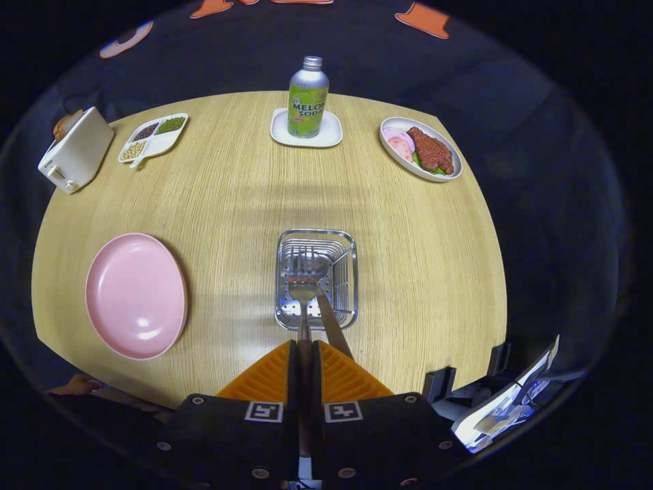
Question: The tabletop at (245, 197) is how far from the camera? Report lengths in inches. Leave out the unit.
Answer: 12.7

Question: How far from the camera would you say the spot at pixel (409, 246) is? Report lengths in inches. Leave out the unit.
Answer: 13.3

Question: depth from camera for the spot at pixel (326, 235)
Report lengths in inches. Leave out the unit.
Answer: 12.6

